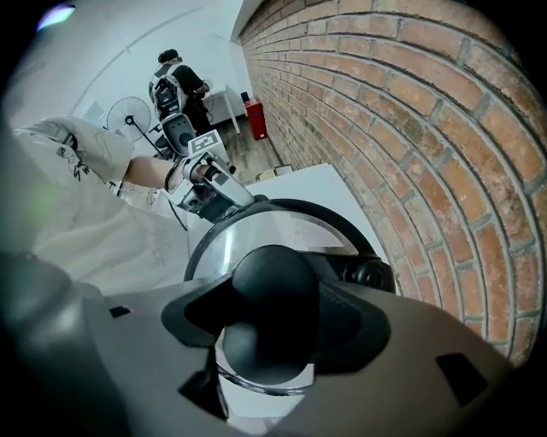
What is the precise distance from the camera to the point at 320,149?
1.703 ft

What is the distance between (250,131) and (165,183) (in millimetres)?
2208

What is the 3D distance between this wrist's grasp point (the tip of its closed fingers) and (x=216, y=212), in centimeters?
17.9

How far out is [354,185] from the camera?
0.387 metres

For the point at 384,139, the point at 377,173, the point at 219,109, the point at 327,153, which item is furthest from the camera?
the point at 219,109

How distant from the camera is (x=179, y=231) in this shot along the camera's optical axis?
38.2cm

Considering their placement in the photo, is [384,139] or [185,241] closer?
[384,139]

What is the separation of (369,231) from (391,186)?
0.152 metres

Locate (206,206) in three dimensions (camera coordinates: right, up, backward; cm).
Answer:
(-13.0, 1.8, -23.1)

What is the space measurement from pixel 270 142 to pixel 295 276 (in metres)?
1.927

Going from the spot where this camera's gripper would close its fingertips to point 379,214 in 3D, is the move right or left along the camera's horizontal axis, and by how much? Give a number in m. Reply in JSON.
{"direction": "right", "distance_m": 0.307}

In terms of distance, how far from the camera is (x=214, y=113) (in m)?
1.929

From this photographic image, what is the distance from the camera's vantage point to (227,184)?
183mm

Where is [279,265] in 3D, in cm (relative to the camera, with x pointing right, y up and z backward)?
(0.4, -3.7, -9.4)

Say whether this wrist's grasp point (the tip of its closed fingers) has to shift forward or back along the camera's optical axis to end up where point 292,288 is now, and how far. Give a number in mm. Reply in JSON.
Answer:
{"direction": "back", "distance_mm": 19}

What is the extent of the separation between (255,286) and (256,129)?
6.631ft

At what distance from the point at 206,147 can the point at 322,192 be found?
35.5cm

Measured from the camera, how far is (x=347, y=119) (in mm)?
298

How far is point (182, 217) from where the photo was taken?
0.425 meters

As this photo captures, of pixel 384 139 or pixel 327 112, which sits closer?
pixel 384 139

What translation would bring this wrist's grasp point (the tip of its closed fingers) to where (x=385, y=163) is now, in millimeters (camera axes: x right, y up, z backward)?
(273, 178, -132)

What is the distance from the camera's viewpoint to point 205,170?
196mm

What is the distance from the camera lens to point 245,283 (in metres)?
0.090

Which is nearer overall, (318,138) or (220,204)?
(220,204)

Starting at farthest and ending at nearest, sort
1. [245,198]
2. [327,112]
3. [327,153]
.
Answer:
[327,153], [327,112], [245,198]

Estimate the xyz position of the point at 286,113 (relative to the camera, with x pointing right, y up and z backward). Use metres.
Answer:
(0.085, 0.678, -0.727)
